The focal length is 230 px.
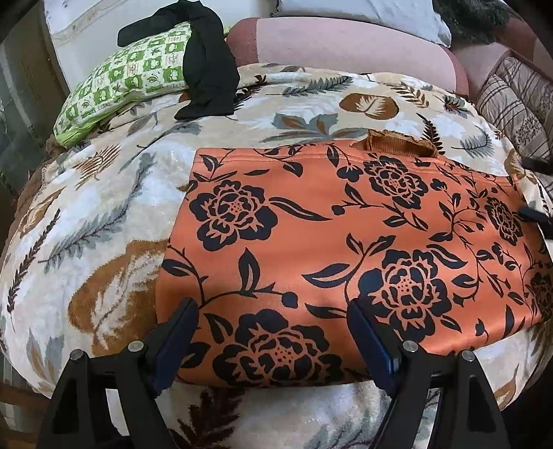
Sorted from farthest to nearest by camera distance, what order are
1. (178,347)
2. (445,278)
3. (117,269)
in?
1. (117,269)
2. (445,278)
3. (178,347)

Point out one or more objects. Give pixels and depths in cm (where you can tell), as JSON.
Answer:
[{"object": "leaf-patterned blanket", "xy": [100, 216], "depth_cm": 23.0}, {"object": "striped cushion", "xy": [517, 99]}, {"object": "pink bolster", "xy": [344, 44]}, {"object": "black garment", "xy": [206, 67], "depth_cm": 38.2}, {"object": "green checked pillow", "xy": [125, 82], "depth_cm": 34.7}]

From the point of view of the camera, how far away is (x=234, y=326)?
12.9cm

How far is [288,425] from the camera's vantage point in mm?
106

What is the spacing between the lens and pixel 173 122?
1.246ft

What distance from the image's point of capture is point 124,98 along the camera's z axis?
0.377 metres

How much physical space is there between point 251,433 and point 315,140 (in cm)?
34.1

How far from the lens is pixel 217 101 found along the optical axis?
385 millimetres

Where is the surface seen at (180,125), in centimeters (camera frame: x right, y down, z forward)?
(-17.8, -18.8, 36.4)

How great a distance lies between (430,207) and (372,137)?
0.117m

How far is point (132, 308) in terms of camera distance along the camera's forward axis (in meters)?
0.152

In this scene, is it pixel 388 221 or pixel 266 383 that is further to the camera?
pixel 388 221

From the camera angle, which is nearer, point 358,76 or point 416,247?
point 416,247

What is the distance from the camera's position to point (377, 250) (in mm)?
153

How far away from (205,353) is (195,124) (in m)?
0.330

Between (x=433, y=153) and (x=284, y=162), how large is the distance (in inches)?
8.22

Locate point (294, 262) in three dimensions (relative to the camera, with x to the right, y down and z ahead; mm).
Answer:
(12, 26, 152)

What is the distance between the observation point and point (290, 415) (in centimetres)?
11.0
